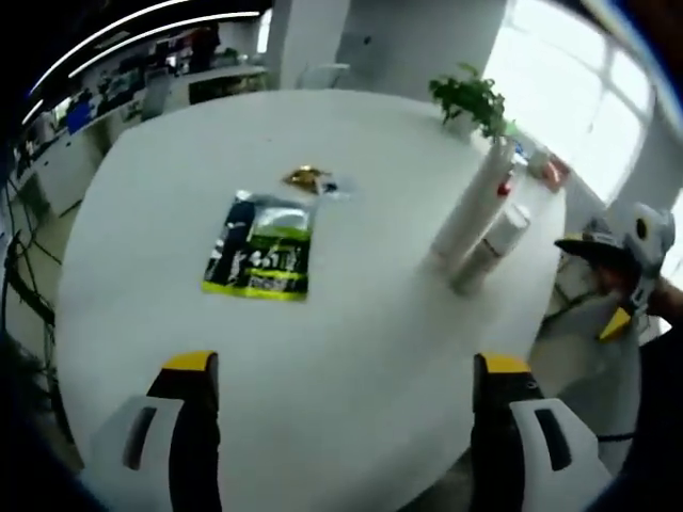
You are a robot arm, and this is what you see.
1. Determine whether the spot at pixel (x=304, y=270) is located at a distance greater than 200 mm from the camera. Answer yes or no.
Yes.
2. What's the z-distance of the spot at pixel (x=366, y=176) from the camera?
About 389 mm.
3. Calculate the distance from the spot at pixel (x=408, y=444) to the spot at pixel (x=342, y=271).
About 195 mm.
